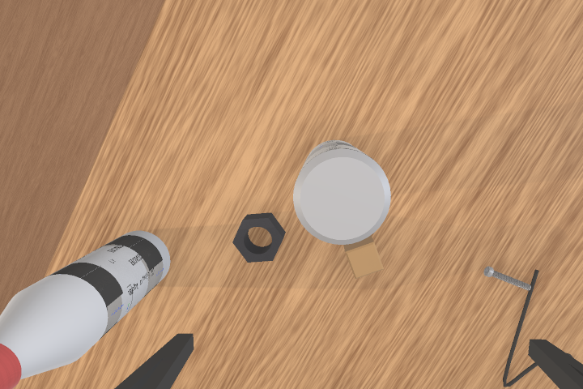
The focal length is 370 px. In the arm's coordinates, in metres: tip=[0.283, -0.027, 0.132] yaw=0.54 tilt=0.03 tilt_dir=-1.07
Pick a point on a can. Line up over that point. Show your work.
Can: at (341, 194)
Going straight down, the gripper lands at: (340, 227)
Error right in the picture: about 0.000 m
Error up in the picture: about 0.017 m
Picture right, in the arm's axes = (cos(yaw), sin(yaw)) = (cos(0.54), sin(0.54)) = (0.858, 0.514)
Picture up, in the arm's axes = (-sin(yaw), cos(yaw)) = (-0.514, 0.858)
Move = error right * picture right + error up * picture up = 0.000 * (0.858, 0.514) + 0.017 * (-0.514, 0.858) = (-0.009, 0.015) m
Target = tip + move = (0.283, -0.027) + (-0.009, 0.015) = (0.274, -0.012) m
Length of the move = sqrt((-0.009)^2 + 0.015^2) = 0.017 m
Lined up to begin with (within 0.02 m)? 0.017 < 0.02, so yes
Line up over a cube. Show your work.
Cube: at (363, 258)
Going straight down, the gripper lands at: (340, 227)
Error right in the picture: about 0.027 m
Error up in the picture: about -0.057 m
Picture right, in the arm's axes = (cos(yaw), sin(yaw)) = (cos(0.54), sin(0.54)) = (0.858, 0.514)
Picture up, in the arm's axes = (-sin(yaw), cos(yaw)) = (-0.514, 0.858)
Move = error right * picture right + error up * picture up = 0.027 * (0.858, 0.514) + (-0.057) * (-0.514, 0.858) = (0.052, -0.035) m
Target = tip + move = (0.283, -0.027) + (0.052, -0.035) = (0.335, -0.062) m
Length of the move = sqrt(0.052^2 + (-0.035)^2) = 0.063 m
Lined up to begin with (within 0.02 m)? 0.063 >= 0.02, so no
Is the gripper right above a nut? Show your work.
Nut: at (253, 249)
Going straight down, the gripper lands at: (340, 227)
Error right in the picture: about -0.071 m
Error up in the picture: about -0.056 m
Picture right, in the arm's axes = (cos(yaw), sin(yaw)) = (cos(0.54), sin(0.54)) = (0.858, 0.514)
Picture up, in the arm's axes = (-sin(yaw), cos(yaw)) = (-0.514, 0.858)
Move = error right * picture right + error up * picture up = -0.071 * (0.858, 0.514) + (-0.056) * (-0.514, 0.858) = (-0.032, -0.085) m
Target = tip + move = (0.283, -0.027) + (-0.032, -0.085) = (0.251, -0.112) m
Length of the move = sqrt((-0.032)^2 + (-0.085)^2) = 0.091 m
Lined up (within 0.02 m)? 0.091 >= 0.02, so no
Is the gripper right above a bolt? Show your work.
Bolt: at (505, 278)
Going straight down, the gripper lands at: (340, 227)
Error right in the picture: about 0.157 m
Error up in the picture: about -0.080 m
Picture right, in the arm's axes = (cos(yaw), sin(yaw)) = (cos(0.54), sin(0.54)) = (0.858, 0.514)
Picture up, in the arm's axes = (-sin(yaw), cos(yaw)) = (-0.514, 0.858)
Move = error right * picture right + error up * picture up = 0.157 * (0.858, 0.514) + (-0.080) * (-0.514, 0.858) = (0.176, 0.012) m
Target = tip + move = (0.283, -0.027) + (0.176, 0.012) = (0.459, -0.015) m
Length of the move = sqrt(0.176^2 + 0.012^2) = 0.176 m
Lined up (within 0.02 m)? 0.176 >= 0.02, so no
